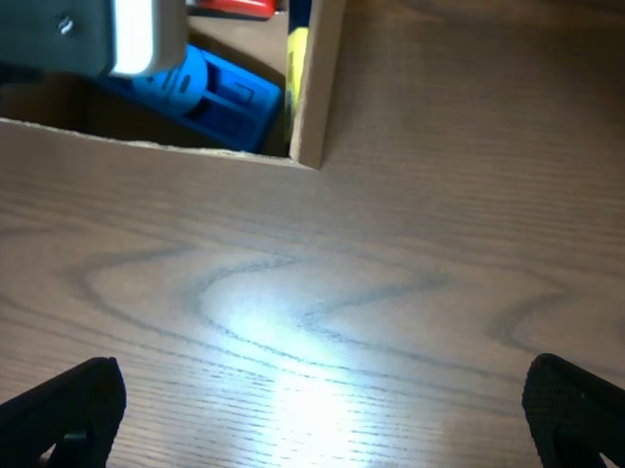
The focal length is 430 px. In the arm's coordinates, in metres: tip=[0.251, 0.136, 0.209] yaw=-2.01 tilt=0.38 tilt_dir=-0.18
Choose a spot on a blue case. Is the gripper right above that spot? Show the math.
Blue case: at (208, 93)
Going straight down, the gripper lands at: (353, 261)
Error right in the picture ≈ -0.099 m
Error up in the picture ≈ 0.118 m
Picture right, in the arm's axes = (cos(yaw), sin(yaw)) = (cos(-2.01), sin(-2.01)) = (-0.425, -0.905)
Picture up, in the arm's axes = (-sin(yaw), cos(yaw)) = (0.905, -0.425)
Move = error right × picture right + error up × picture up = -0.099 × (-0.425, -0.905) + 0.118 × (0.905, -0.425) = (0.149, 0.039) m
New position = tip + move = (0.251, 0.136) + (0.149, 0.039) = (0.400, 0.175) m
Distance to move = √(0.149² + 0.039²) = 0.154 m
Lined up (within 0.02 m)? 0.154 ≥ 0.02, so no
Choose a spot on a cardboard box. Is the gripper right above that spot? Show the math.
Cardboard box: at (61, 104)
Going straight down, the gripper lands at: (353, 261)
Error right in the picture ≈ -0.208 m
Error up in the picture ≈ 0.112 m
Picture right, in the arm's axes = (cos(yaw), sin(yaw)) = (cos(-2.01), sin(-2.01)) = (-0.425, -0.905)
Picture up, in the arm's axes = (-sin(yaw), cos(yaw)) = (0.905, -0.425)
Move = error right × picture right + error up × picture up = -0.208 × (-0.425, -0.905) + 0.112 × (0.905, -0.425) = (0.190, 0.141) m
New position = tip + move = (0.251, 0.136) + (0.190, 0.141) = (0.441, 0.277) m
Distance to move = √(0.190² + 0.141²) = 0.237 m
Lined up (within 0.02 m)? 0.237 ≥ 0.02, so no
